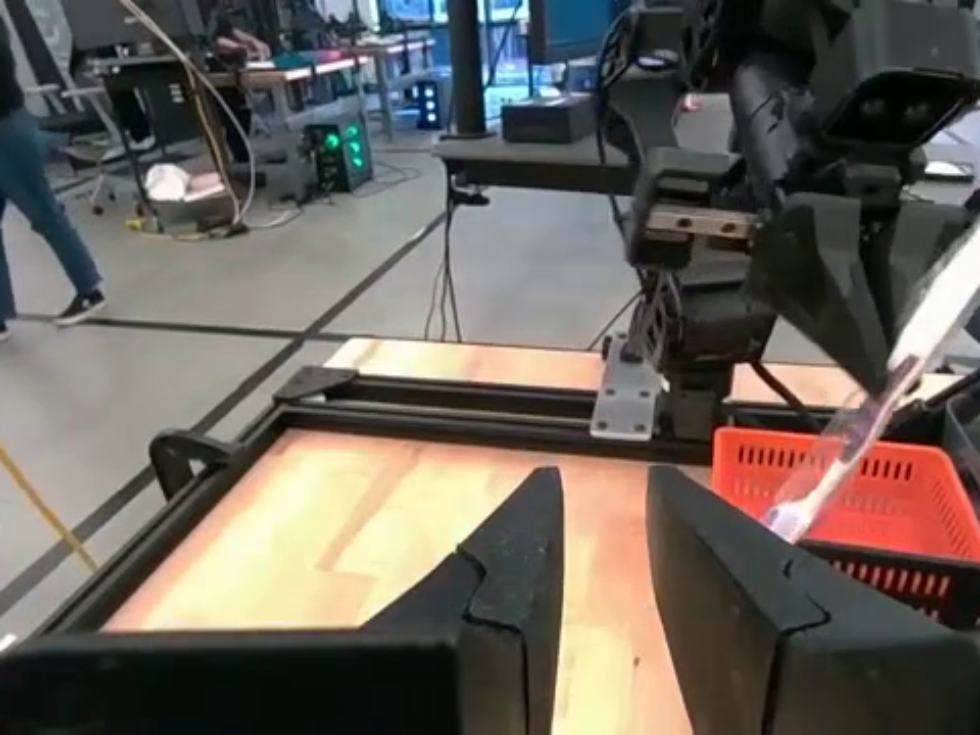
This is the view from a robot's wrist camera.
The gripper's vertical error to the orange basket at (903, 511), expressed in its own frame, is 19cm down.
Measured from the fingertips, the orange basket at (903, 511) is 43cm away.
